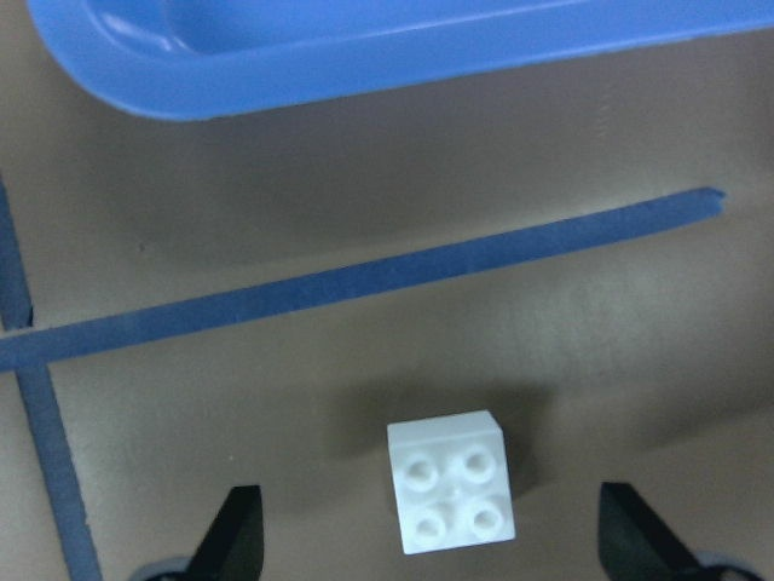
> How wide is the block from the gripper's point of view?
Maybe 1.3 inches.
